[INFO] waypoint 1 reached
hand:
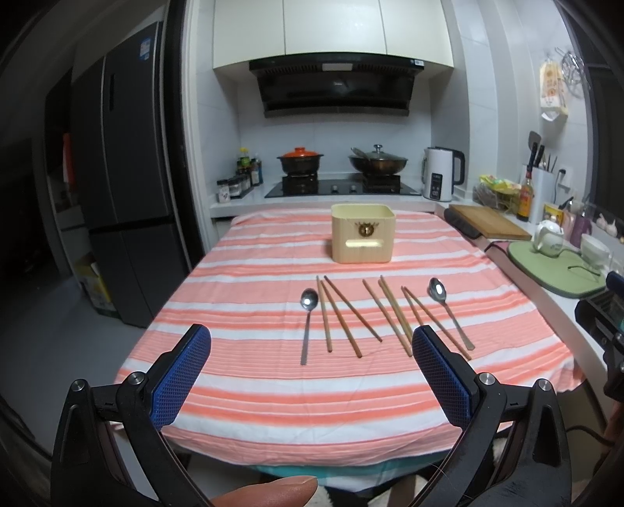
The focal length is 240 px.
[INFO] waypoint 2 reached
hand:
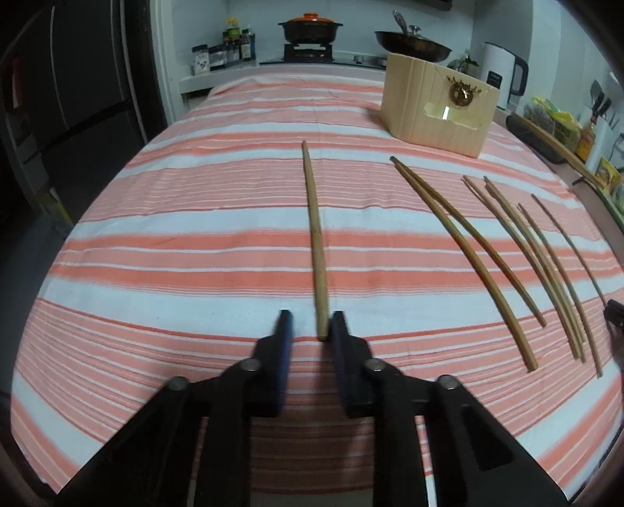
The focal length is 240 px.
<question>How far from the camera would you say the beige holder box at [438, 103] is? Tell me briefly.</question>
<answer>Around 23.6 cm.</answer>
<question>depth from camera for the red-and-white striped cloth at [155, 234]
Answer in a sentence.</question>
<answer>The red-and-white striped cloth at [155, 234] sits about 16.8 cm away.</answer>
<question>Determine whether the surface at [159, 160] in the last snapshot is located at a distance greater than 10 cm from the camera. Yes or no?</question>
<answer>yes</answer>
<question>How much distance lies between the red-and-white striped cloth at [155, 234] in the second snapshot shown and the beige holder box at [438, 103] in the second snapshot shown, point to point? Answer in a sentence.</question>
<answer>They're about 35.4 cm apart.</answer>
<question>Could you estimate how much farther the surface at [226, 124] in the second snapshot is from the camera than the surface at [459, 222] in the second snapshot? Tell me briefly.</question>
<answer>Around 13.3 cm, I think.</answer>
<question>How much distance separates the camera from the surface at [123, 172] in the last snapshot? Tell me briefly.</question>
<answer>24.7 cm or so.</answer>
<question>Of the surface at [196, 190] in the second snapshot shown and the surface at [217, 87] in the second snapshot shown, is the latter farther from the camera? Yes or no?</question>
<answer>yes</answer>
